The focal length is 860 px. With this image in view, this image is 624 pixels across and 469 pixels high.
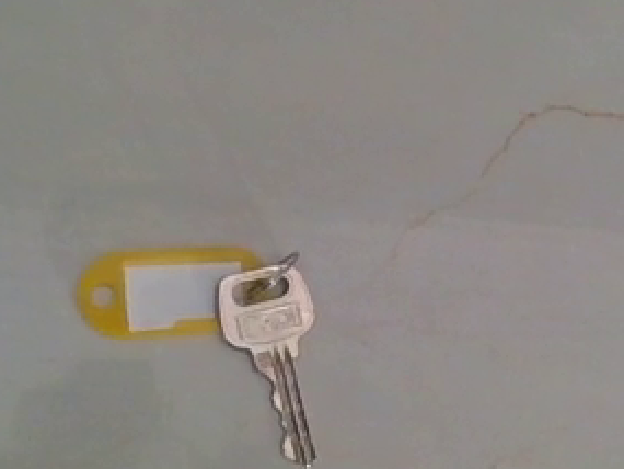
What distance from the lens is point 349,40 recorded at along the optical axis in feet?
0.813

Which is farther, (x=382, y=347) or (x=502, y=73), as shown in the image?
(x=502, y=73)

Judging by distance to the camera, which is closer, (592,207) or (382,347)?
(382,347)

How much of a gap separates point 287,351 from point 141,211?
5.2 cm

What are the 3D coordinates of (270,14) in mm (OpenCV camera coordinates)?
(-11, -61, 244)

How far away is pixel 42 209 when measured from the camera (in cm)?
21.9

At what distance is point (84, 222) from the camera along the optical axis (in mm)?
221

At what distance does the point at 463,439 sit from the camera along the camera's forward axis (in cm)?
23.4

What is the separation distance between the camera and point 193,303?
22.3 cm

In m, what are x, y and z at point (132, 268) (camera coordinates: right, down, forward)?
(-0.045, 0.009, 0.221)

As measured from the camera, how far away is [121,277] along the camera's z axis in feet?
0.720

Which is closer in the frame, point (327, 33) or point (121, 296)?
point (121, 296)

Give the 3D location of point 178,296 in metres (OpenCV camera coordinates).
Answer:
(-0.034, 0.016, 0.222)

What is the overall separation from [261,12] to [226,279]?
76 millimetres

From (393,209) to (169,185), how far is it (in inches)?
2.42

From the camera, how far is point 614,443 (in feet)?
0.802

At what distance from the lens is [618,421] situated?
246 millimetres

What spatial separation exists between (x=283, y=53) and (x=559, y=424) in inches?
5.14

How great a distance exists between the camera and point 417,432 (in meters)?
0.231

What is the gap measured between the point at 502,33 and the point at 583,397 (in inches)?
4.38

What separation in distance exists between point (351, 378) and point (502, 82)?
0.328 feet
